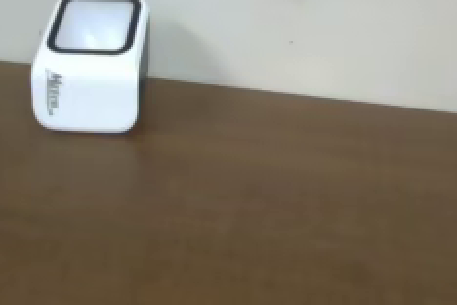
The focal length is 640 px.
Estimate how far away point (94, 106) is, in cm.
53.7
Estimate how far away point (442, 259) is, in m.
0.410
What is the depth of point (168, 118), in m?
0.582
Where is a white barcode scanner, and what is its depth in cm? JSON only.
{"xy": [90, 63], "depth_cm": 52.8}
